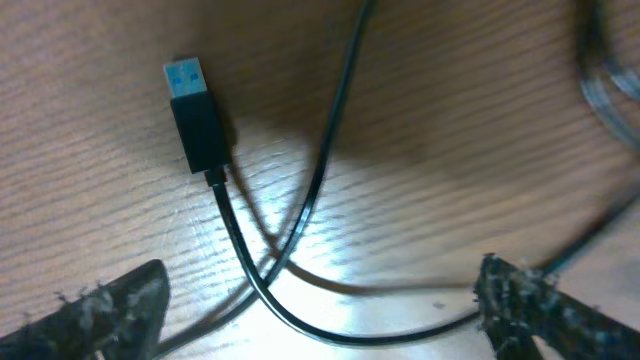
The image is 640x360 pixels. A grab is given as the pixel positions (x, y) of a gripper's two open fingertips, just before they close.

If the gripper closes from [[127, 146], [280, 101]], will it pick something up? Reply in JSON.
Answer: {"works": true}

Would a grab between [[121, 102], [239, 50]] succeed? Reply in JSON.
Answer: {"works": false, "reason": "slips"}

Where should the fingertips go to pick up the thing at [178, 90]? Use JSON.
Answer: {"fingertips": [[155, 170], [270, 128]]}

